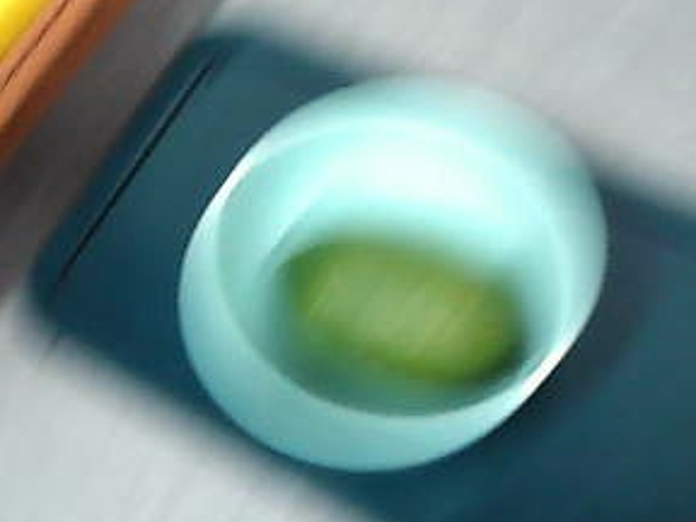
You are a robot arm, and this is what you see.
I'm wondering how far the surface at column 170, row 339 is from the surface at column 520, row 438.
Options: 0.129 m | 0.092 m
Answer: 0.129 m
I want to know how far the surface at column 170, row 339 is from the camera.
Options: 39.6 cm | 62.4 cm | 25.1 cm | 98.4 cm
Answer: 39.6 cm
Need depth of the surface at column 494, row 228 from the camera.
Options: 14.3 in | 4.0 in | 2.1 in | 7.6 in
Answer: 14.3 in
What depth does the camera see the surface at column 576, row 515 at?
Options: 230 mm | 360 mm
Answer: 360 mm
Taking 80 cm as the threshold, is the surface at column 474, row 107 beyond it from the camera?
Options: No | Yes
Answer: No
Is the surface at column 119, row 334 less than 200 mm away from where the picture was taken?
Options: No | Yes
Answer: No
